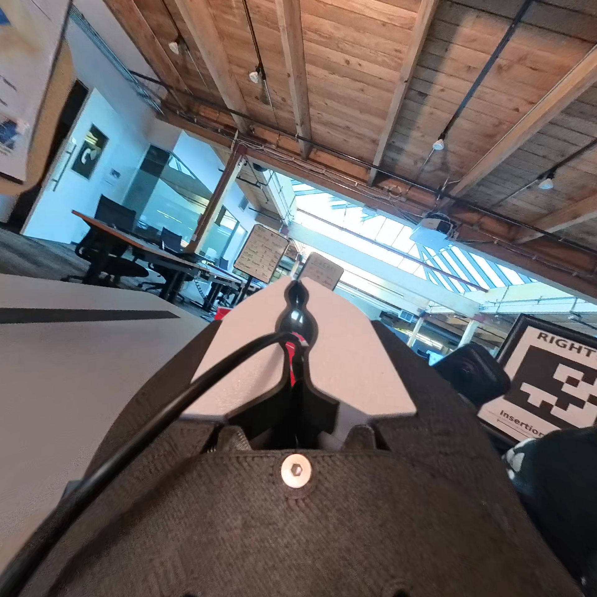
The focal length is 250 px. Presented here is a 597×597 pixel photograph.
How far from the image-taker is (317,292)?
111mm

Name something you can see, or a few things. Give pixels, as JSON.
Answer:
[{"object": "black USB cable", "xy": [181, 399]}]

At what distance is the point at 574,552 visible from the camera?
242mm

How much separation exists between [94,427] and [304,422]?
0.788 ft

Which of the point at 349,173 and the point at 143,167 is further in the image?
the point at 143,167

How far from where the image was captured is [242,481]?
0.048m

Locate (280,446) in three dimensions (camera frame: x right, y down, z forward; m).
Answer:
(-0.008, 0.064, 0.108)

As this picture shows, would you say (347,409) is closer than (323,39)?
Yes

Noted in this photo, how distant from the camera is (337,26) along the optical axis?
7.943ft

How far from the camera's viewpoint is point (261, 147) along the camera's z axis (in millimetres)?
4488

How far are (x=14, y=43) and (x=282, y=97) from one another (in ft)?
14.007

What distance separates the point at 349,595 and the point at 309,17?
3.715m

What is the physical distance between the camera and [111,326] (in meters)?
0.442

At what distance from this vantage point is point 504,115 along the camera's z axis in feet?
8.142

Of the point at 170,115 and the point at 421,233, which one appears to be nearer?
the point at 421,233

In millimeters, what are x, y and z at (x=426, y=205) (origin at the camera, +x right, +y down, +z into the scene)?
(2136, -1545, 4182)

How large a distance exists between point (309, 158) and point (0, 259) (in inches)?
168.96

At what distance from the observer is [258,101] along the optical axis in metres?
3.964
